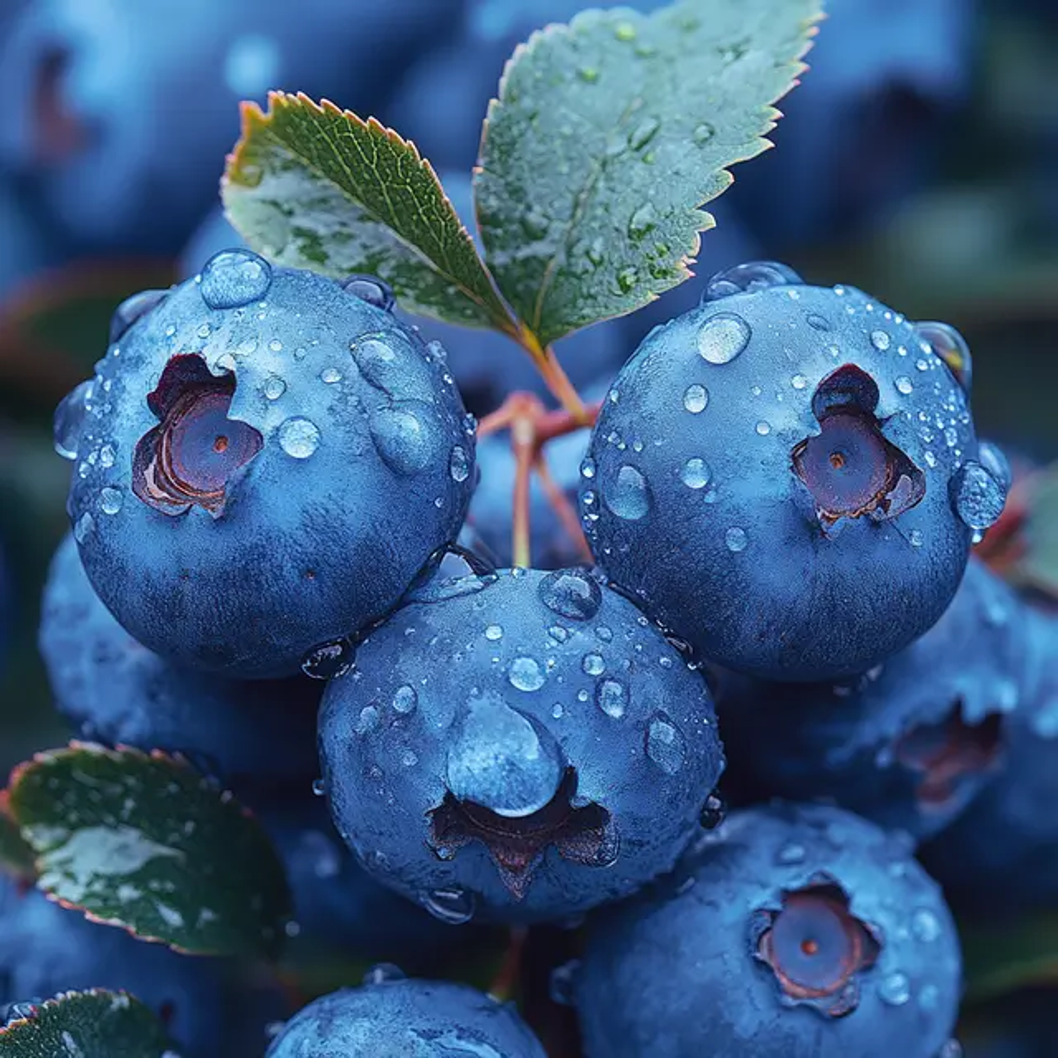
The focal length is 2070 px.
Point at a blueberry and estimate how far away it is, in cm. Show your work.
Location: (263, 468)
Opposite edges: (134, 633), (386, 313)
Span in pixels = √((386 − 134)² + (633 − 313)²) = 407 px
Real span ≈ 1.5 cm
Depth = focal length × real span ÷ span in pixels = 2070 × 1.5 ÷ 407 = 7.6 cm
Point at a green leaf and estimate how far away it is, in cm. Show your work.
Location: (356, 209)
Opposite edges: (243, 133), (514, 328)
Span in pixels = √((514 − 243)² + (328 − 133)²) = 334 px
Real span ≈ 1.3 cm
Depth = focal length × real span ÷ span in pixels = 2070 × 1.3 ÷ 334 = 8.1 cm
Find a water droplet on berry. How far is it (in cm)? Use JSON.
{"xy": [749, 280], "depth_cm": 8.2}
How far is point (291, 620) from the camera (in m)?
0.07
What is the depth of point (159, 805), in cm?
8.4
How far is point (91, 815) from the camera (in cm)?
8.5
